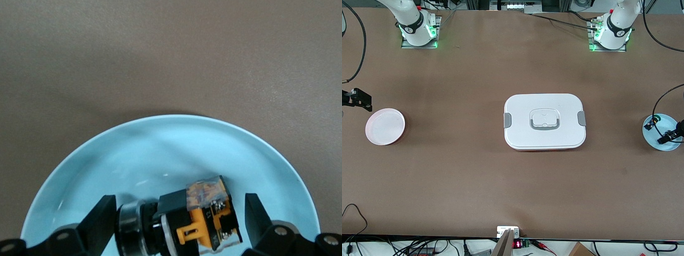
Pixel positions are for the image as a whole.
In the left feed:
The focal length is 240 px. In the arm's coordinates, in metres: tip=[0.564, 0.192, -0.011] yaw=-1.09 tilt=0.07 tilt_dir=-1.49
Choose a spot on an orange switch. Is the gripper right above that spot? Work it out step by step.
Orange switch: pixel (182, 222)
Going straight down, the gripper lands at: (181, 200)
Error right in the picture ≈ 0.001 m
Error up in the picture ≈ 0.005 m (measured parallel to the ground, though from here the point appears below the landing spot)
Picture right, in the arm's axes = (cos(yaw), sin(yaw)) = (cos(-1.09), sin(-1.09)) = (0.462, -0.887)
Picture up, in the arm's axes = (-sin(yaw), cos(yaw)) = (0.887, 0.462)
Move = error right · picture right + error up · picture up = 0.001 · (0.462, -0.887) + 0.005 · (0.887, 0.462) = (0.005, 0.001) m
Target = tip + move = (0.564, 0.192) + (0.005, 0.001) = (0.569, 0.193) m
Distance to move = √(0.005² + 0.001²) = 0.005 m
Lined up (within 0.02 m)? 0.005 < 0.02, so yes
